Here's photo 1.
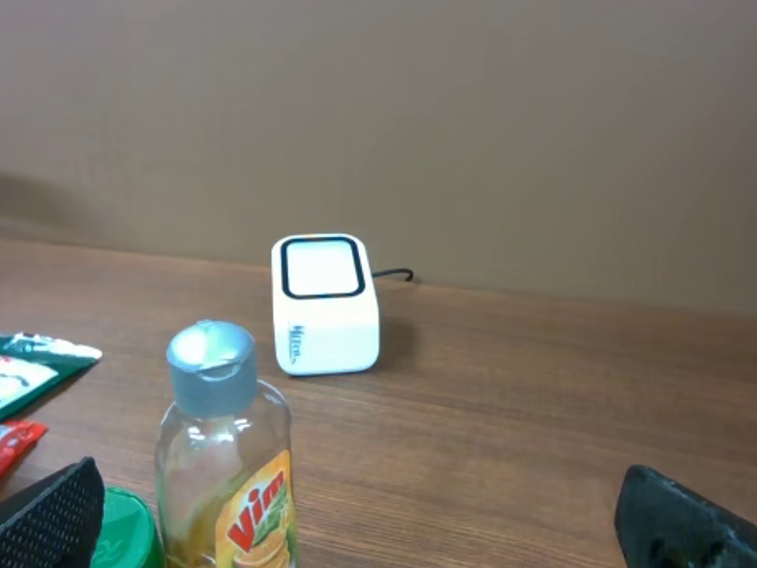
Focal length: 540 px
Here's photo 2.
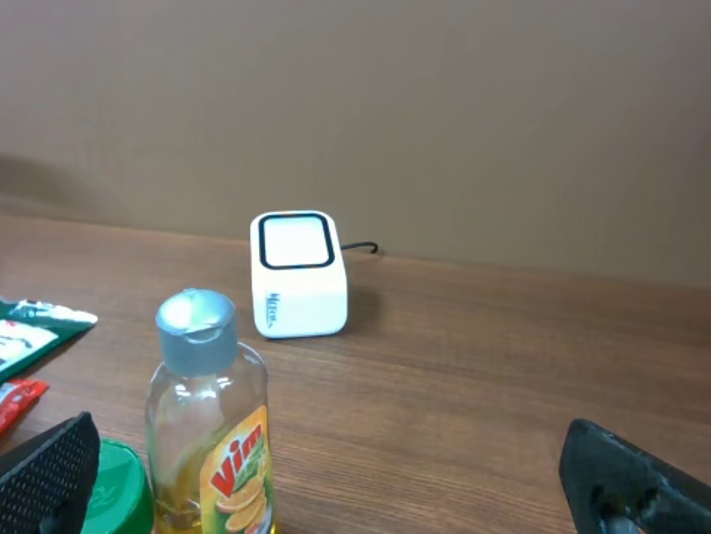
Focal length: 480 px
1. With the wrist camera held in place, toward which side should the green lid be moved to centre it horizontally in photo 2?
right
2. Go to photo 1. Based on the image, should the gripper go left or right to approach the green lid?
left
